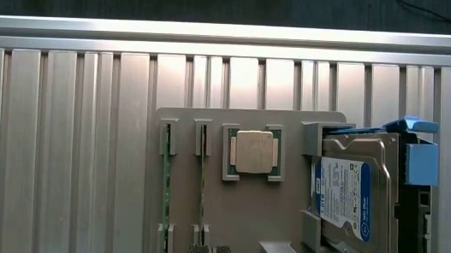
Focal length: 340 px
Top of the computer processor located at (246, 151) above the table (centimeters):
2.3
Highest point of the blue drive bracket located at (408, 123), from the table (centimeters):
16.7
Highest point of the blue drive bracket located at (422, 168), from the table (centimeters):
16.2
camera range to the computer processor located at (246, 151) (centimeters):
34.6
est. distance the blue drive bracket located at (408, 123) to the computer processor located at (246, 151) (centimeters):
16.0
